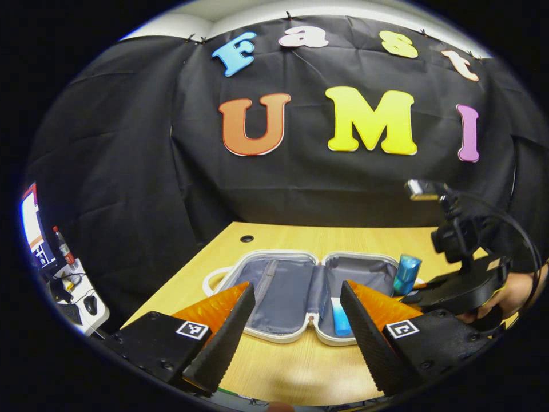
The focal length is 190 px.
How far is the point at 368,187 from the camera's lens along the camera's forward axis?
0.584m

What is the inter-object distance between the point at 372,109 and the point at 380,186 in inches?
12.68

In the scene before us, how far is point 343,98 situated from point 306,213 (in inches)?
20.08

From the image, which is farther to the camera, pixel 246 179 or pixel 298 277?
pixel 246 179

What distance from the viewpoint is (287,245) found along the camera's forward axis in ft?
1.925

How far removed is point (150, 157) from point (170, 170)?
0.115 m

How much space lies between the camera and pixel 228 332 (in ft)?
0.250

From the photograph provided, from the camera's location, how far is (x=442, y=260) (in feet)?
1.242

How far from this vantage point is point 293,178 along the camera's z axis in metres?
0.656

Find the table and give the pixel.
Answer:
(291, 365)

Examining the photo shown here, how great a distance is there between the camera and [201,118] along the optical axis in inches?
25.01

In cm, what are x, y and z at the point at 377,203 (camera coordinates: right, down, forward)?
(38.2, -1.2, 60.1)

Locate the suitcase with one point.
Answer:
(303, 294)

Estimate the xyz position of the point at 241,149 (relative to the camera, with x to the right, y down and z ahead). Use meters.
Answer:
(-0.132, -0.244, 0.662)

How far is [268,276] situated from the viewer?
15.39 inches

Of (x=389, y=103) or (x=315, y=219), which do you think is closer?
(x=389, y=103)

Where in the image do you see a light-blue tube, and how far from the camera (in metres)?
(340, 320), 0.254 metres

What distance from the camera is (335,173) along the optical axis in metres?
0.602

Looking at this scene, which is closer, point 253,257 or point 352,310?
point 352,310

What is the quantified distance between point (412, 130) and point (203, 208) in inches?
35.84
